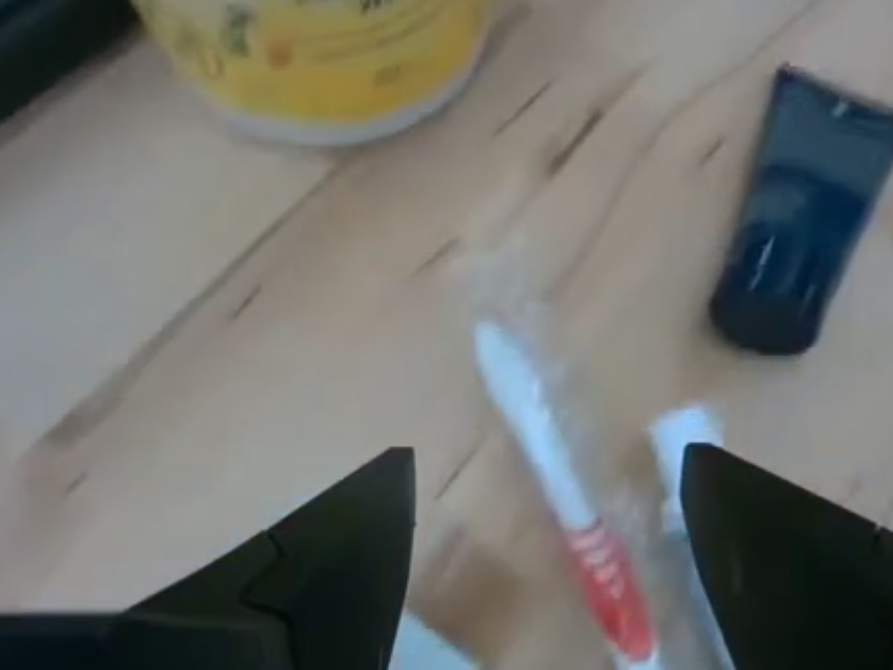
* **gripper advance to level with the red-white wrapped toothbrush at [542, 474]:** 5.9 centimeters
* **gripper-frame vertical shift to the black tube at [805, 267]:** 1.5 centimeters up
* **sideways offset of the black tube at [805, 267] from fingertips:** 6.9 centimeters to the right
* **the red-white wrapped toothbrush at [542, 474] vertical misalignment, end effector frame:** 3.8 centimeters down
